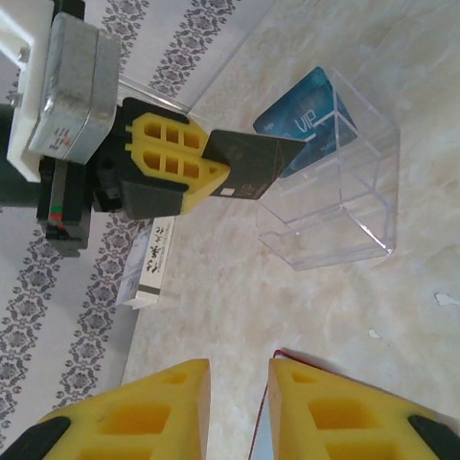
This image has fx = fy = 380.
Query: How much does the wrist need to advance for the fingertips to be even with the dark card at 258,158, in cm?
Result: The dark card at 258,158 is 15.4 cm ahead.
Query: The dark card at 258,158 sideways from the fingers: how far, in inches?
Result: 0.5 in to the right.
